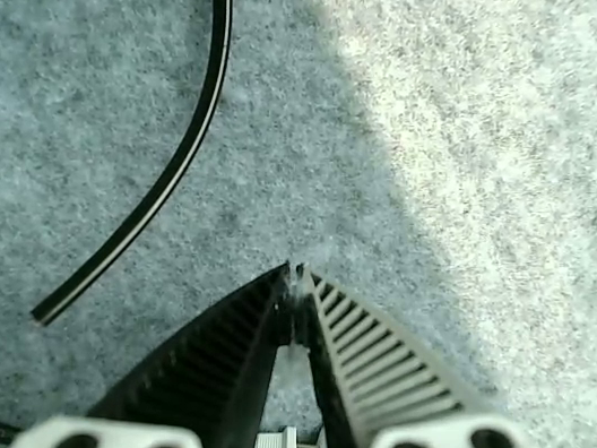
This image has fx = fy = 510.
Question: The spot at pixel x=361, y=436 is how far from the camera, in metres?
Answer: 0.078 m

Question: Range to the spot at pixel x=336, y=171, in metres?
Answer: 0.150 m

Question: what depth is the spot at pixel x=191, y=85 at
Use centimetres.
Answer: 13.6 cm

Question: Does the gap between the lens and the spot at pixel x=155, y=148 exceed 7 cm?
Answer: yes

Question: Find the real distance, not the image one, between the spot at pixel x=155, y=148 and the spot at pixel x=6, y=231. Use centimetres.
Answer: 4.6 cm

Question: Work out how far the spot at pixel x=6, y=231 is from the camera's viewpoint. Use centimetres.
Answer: 14.2 cm

